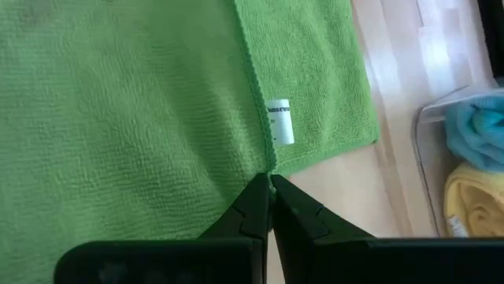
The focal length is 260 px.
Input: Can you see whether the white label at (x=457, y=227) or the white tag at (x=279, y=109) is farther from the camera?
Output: the white label
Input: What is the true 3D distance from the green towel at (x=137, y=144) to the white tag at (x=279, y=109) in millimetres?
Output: 75 mm
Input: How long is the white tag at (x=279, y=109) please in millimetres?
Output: 26 mm
